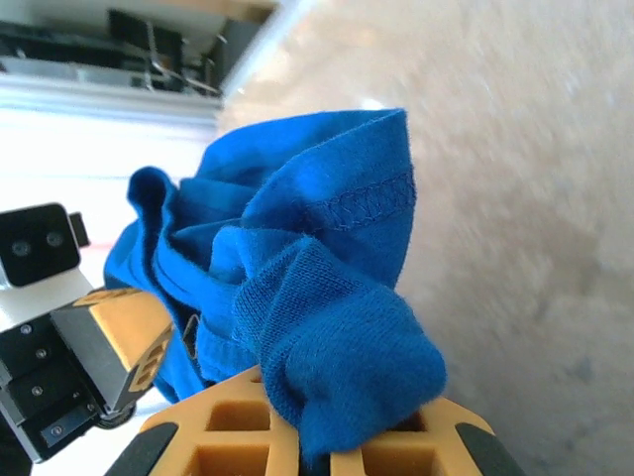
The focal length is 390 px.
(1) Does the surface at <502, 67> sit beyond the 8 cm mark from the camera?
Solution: Yes
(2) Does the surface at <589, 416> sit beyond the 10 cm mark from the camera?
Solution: Yes
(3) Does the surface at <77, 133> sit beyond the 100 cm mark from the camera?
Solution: No
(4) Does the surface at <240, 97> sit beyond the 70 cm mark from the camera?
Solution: No
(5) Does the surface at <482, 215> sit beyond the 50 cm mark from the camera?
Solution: No
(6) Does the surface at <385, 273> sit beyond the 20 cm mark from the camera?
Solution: No
